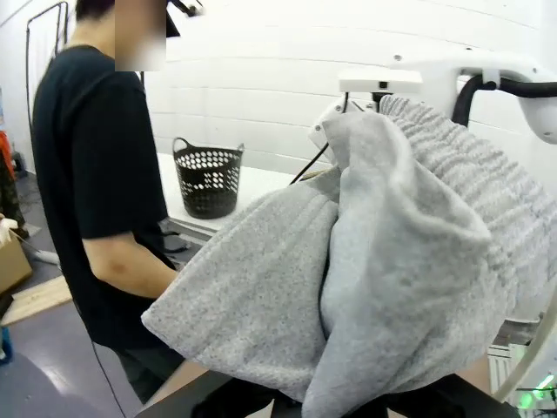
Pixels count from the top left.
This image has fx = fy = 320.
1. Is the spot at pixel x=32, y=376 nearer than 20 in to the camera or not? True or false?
false
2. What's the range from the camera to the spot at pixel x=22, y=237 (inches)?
85.1 in, roughly.
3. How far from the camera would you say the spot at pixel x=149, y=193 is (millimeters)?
Approximately 456 mm.
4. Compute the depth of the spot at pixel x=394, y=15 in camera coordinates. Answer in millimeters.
About 1356 mm from the camera.
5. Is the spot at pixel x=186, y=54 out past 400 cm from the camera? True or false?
false
